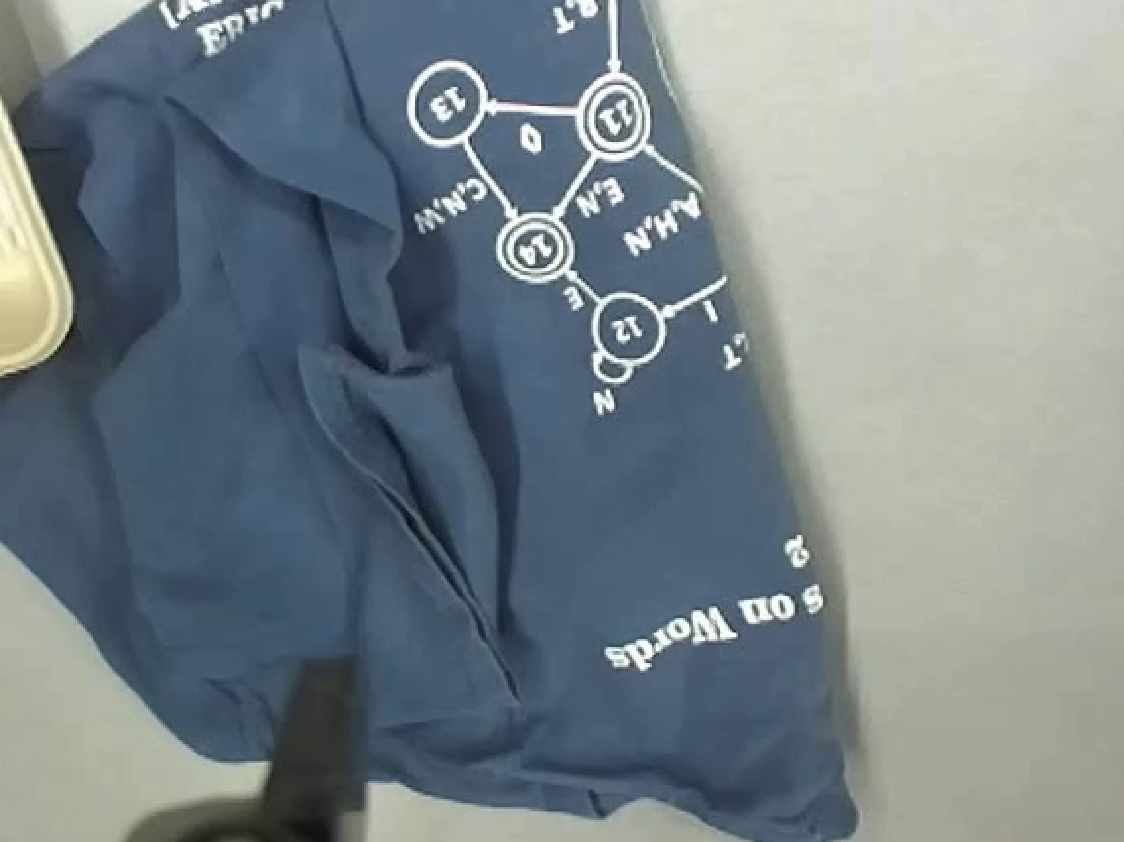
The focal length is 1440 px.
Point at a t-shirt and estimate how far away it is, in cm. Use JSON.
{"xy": [424, 360], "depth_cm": 54.5}
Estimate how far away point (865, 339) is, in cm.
53.5
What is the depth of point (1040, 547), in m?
0.558
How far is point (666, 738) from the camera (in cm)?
61.3
